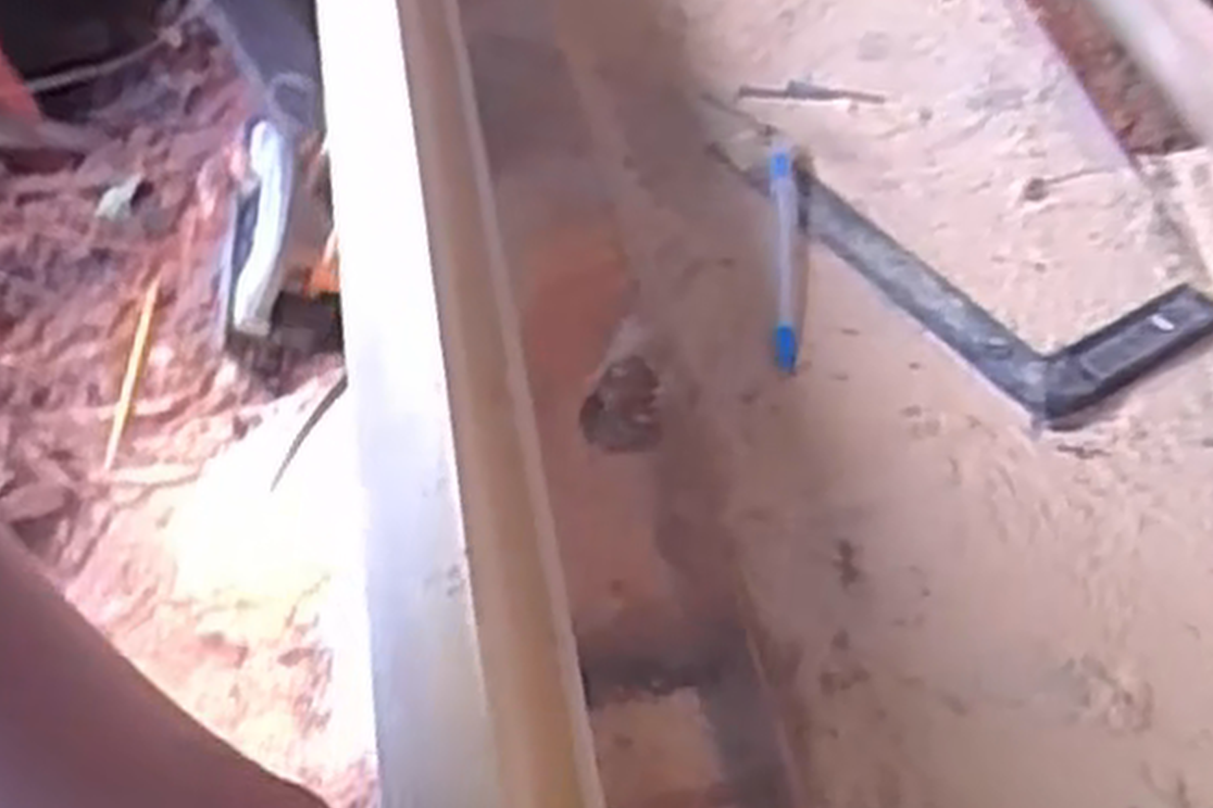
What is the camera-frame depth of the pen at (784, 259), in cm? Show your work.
Opposite edges: (785, 145), (784, 371)
True size across the view ≈ 10.5 cm
Size in the image = √((785 - 784)² + (371 - 145)²) = 226 px
Focal length ≈ 1470 px
Depth = focal length · true size / size in the image = 1470 · 10.5 / 226 = 68.3 cm
